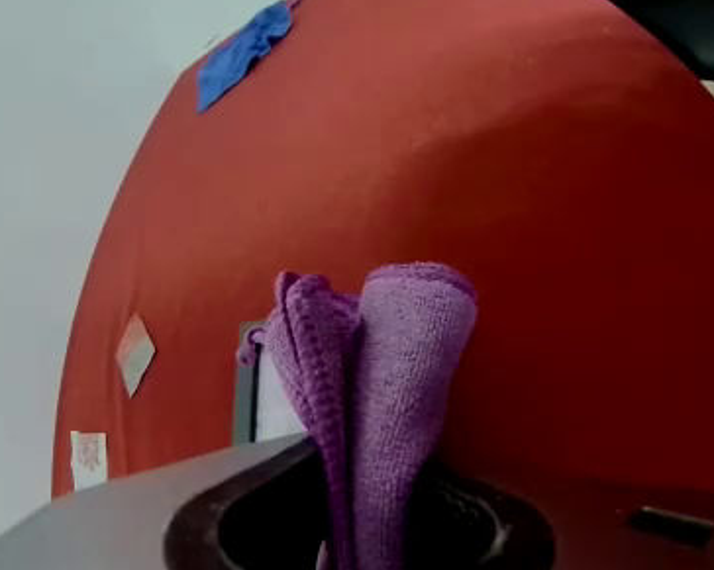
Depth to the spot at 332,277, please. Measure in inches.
7.3 in.
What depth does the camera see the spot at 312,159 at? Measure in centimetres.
24.2 cm.
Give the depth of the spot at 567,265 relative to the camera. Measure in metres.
0.127 m.
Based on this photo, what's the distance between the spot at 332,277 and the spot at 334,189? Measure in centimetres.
7.4 cm.
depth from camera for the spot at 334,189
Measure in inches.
8.5 in.
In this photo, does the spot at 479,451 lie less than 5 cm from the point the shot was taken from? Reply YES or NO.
NO.
